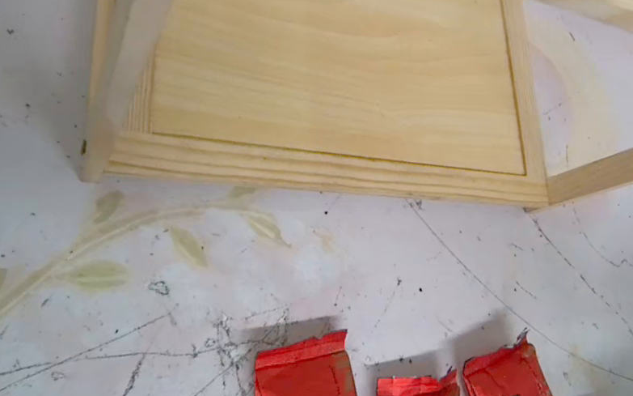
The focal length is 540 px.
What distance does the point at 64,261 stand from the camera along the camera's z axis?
0.267m

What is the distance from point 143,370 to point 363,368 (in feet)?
0.390

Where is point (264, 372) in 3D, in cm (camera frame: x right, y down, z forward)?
(-2.4, 8.1, 28.2)

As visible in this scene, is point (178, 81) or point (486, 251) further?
point (486, 251)

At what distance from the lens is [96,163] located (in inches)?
9.87

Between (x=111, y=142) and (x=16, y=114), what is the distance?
0.076m

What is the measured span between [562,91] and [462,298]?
211mm

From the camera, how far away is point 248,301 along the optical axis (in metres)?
0.298

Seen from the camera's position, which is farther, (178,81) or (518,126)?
(518,126)

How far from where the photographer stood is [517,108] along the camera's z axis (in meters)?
0.388

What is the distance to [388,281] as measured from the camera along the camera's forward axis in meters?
0.337

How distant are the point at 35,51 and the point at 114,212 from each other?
0.083m

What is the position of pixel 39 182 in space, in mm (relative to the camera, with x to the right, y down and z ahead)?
(-126, -8, 269)

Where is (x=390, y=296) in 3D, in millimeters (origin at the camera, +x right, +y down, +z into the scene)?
(47, 56, 335)

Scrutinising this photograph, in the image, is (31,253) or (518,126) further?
(518,126)

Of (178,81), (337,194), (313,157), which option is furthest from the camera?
(337,194)

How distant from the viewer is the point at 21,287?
25.8 cm

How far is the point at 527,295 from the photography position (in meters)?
0.383

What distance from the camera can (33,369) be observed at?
0.832 feet

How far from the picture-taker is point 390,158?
0.330 metres

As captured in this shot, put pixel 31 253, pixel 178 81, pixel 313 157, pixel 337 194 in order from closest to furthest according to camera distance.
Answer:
pixel 31 253 → pixel 178 81 → pixel 313 157 → pixel 337 194

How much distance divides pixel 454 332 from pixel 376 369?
0.206ft

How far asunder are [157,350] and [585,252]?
0.328 meters
